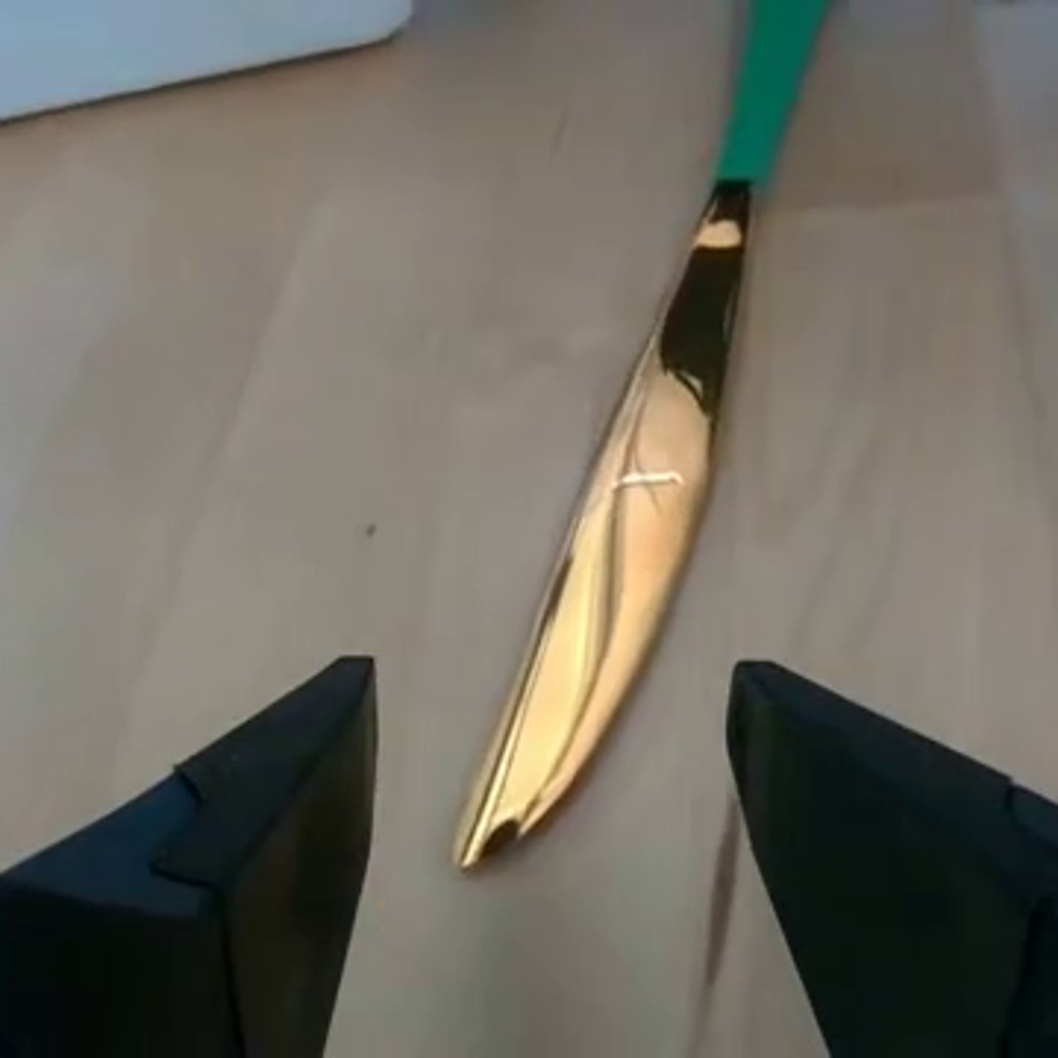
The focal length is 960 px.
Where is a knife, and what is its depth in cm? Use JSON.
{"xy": [650, 471], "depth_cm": 15.7}
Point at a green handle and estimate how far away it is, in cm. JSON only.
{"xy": [768, 104], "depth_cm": 19.5}
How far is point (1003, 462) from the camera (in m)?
0.14
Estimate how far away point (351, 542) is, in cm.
17.1
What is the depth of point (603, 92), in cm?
21.5
